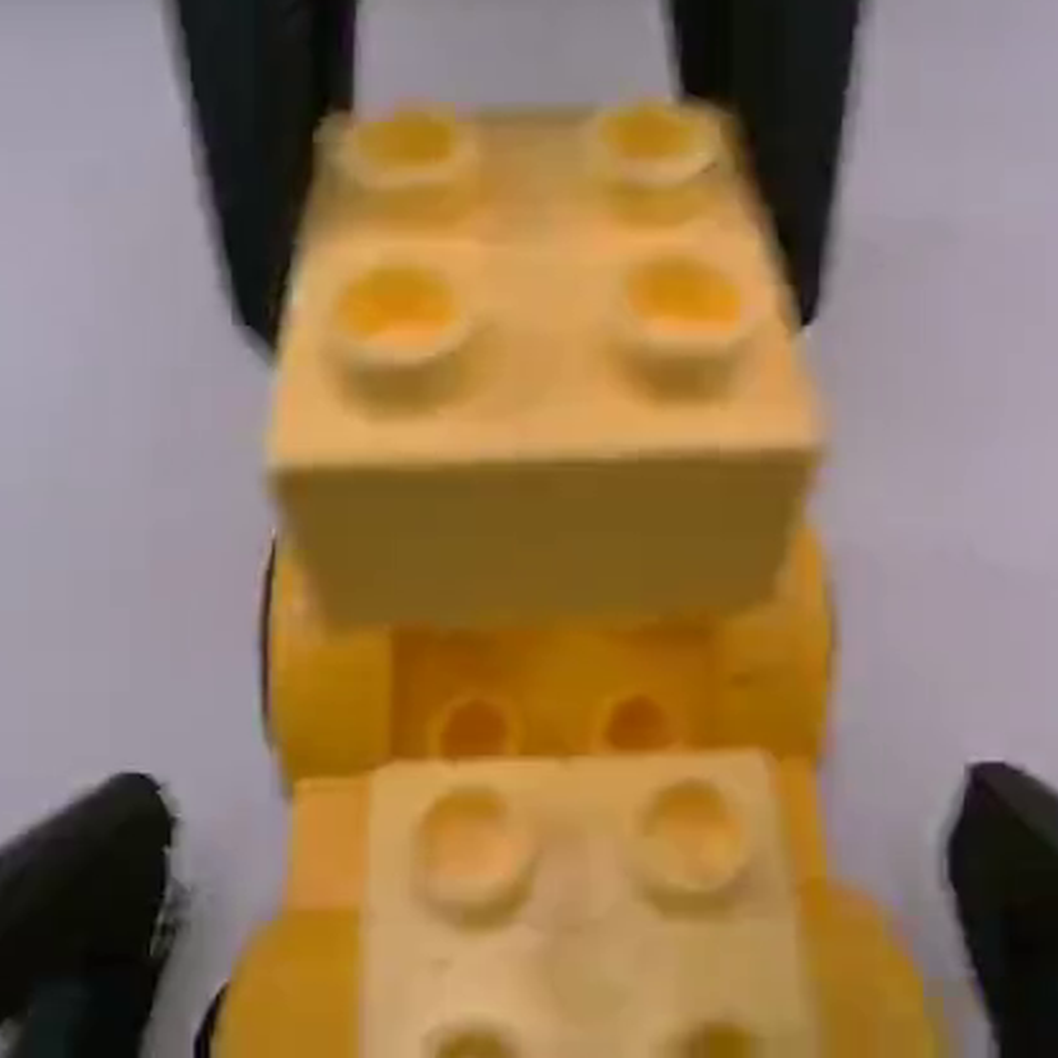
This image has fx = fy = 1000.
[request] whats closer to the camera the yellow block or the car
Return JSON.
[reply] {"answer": "yellow block"}
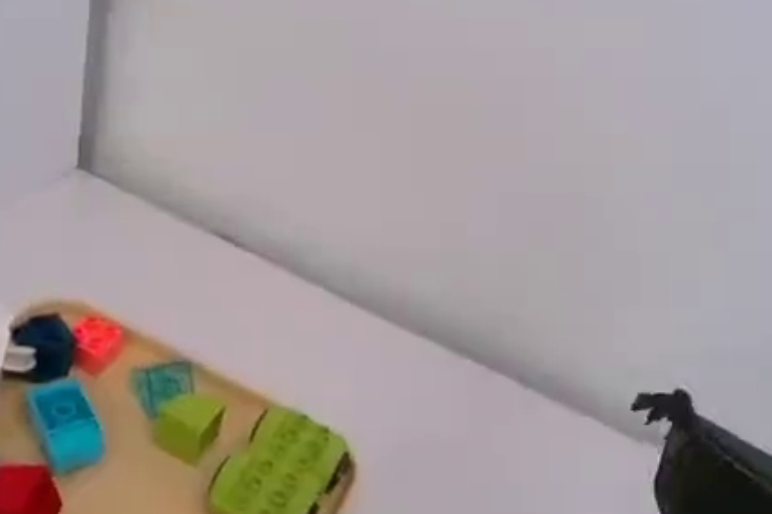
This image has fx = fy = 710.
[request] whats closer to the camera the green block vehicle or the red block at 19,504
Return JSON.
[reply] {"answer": "red block"}
